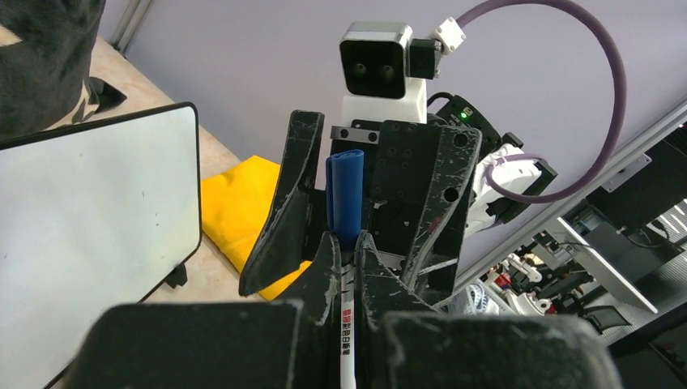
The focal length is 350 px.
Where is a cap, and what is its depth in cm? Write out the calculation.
Location: (344, 194)
Opposite edges: (328, 198), (362, 199)
Size in the image = sqrt((362 - 328)^2 + (199 - 198)^2) = 34 px
Actual size ≈ 1.3 cm
Depth = focal length * actual size / size in the image = 350 * 1.3 / 34 = 13.4 cm
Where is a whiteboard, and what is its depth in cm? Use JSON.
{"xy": [81, 235], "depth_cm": 29.5}
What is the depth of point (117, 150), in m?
0.316
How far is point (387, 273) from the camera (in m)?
0.096
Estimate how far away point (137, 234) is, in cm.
36.6
